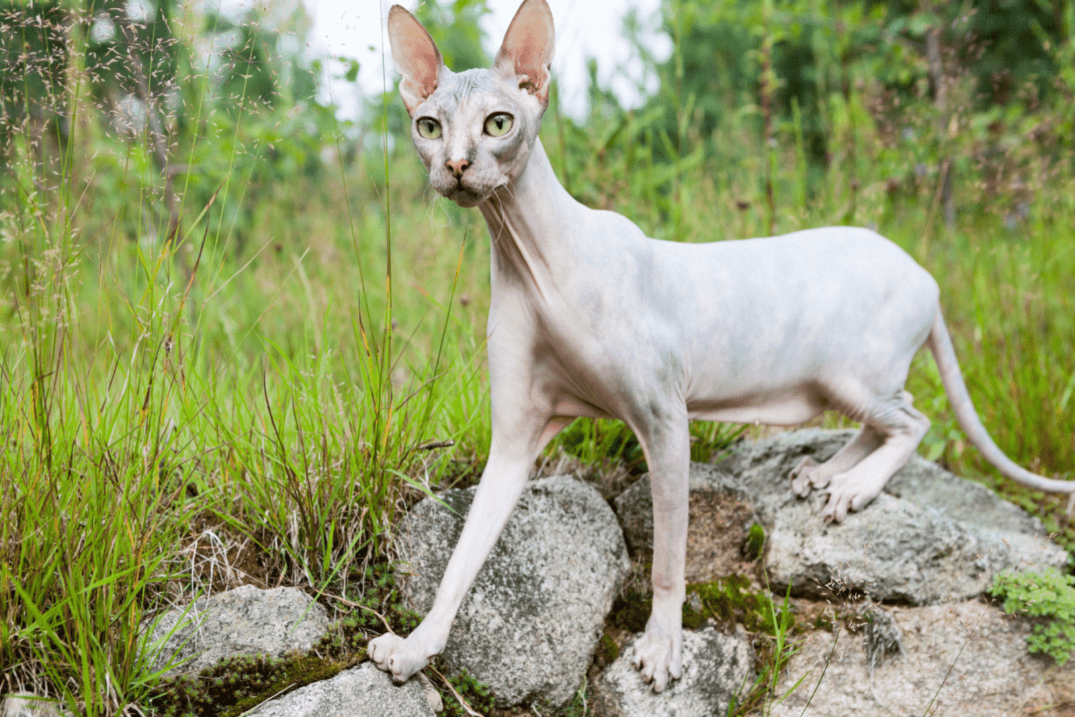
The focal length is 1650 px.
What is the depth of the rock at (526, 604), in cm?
118.3
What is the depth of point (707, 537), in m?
1.278
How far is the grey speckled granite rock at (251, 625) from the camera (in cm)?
110.9
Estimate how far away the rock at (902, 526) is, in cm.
126.3
